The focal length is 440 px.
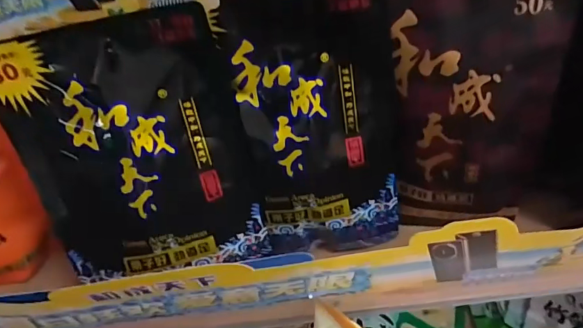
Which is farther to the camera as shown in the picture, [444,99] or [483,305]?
[483,305]

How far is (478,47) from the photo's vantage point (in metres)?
0.276

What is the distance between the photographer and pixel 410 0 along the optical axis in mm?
272

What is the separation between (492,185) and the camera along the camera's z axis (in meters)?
0.336

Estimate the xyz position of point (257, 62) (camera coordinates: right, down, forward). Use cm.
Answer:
(-2.3, -7.0, 30.3)

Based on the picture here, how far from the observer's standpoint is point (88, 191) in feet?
1.032

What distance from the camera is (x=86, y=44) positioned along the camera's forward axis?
284 mm

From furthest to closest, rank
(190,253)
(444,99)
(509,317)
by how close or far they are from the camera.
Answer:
1. (509,317)
2. (190,253)
3. (444,99)

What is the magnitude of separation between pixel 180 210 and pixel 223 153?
50 mm

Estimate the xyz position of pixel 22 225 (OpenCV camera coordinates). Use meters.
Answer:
(-0.219, 0.050, 0.376)

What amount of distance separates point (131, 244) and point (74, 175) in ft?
0.202

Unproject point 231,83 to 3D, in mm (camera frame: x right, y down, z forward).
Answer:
(-41, -56, 310)

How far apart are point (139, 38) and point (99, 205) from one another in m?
0.118

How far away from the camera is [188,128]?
307 mm

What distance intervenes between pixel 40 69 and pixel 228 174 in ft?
0.447

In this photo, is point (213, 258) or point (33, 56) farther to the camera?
point (213, 258)

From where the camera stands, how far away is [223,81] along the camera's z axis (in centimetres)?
30.7

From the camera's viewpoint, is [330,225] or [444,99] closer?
[444,99]

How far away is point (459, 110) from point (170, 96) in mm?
196

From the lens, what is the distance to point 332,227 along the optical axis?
13.60 inches

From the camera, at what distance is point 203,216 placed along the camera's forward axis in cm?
32.6

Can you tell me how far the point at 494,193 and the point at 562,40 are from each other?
0.128 m

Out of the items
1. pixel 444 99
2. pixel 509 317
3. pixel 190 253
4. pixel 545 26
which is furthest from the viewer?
pixel 509 317
